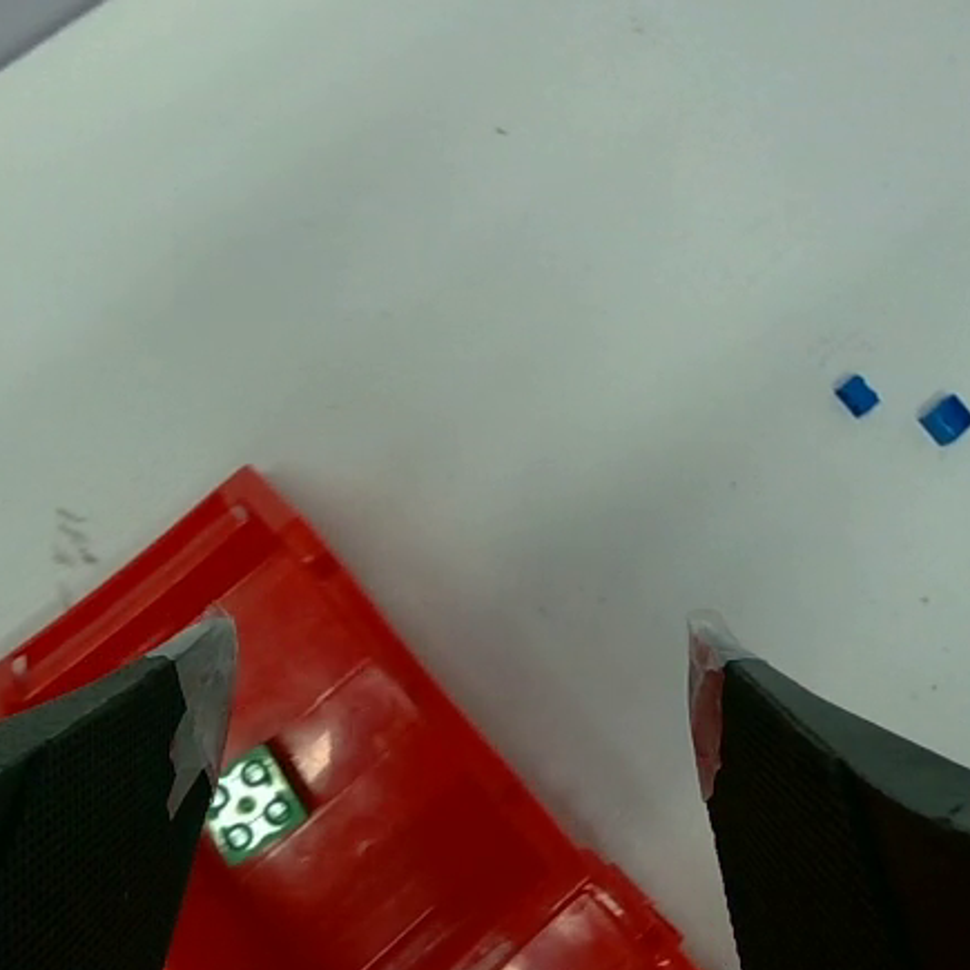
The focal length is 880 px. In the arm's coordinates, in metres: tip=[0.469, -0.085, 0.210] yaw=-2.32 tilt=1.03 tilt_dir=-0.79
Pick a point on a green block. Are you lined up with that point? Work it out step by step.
Green block: pixel (255, 812)
Where the gripper would land if lowered straight down: (439, 657)
Gap right in the image: about -0.064 m
Gap up in the image: about -0.056 m
Image right, in the arm's axes = (cos(yaw), sin(yaw)) = (cos(-2.32), sin(-2.32)) = (-0.681, -0.732)
Image up, in the arm's axes = (-sin(yaw), cos(yaw)) = (0.732, -0.681)
Move = gap right * image right + gap up * image up = -0.064 * (-0.681, -0.732) + (-0.056) * (0.732, -0.681) = (0.003, 0.085) m
Goal = tip + move = (0.469, -0.085) + (0.003, 0.085) = (0.472, 0.000) m
Length of the move = sqrt(0.003^2 + 0.085^2) = 0.085 m
Lined up (within 0.02 m)? 0.085 >= 0.02, so no
